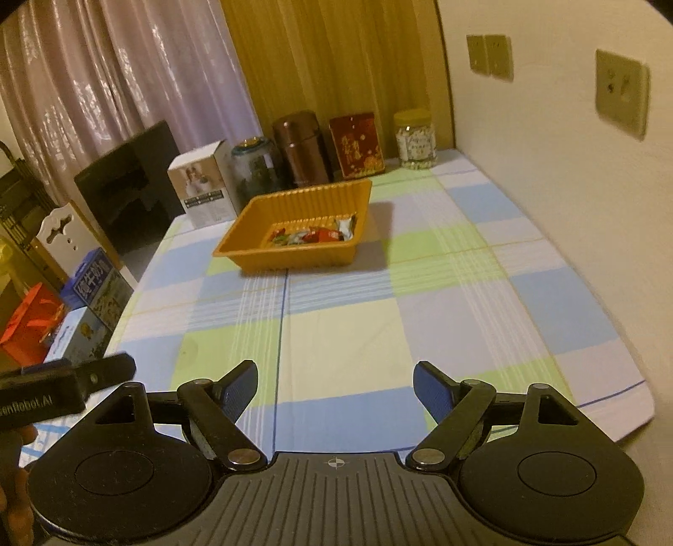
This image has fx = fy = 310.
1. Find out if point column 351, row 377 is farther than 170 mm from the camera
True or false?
true
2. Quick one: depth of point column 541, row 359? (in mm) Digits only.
322
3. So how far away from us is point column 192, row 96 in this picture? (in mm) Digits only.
1300
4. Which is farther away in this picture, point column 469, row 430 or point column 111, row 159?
point column 111, row 159
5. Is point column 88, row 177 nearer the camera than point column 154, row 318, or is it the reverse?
point column 154, row 318
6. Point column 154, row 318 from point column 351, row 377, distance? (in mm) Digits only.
419
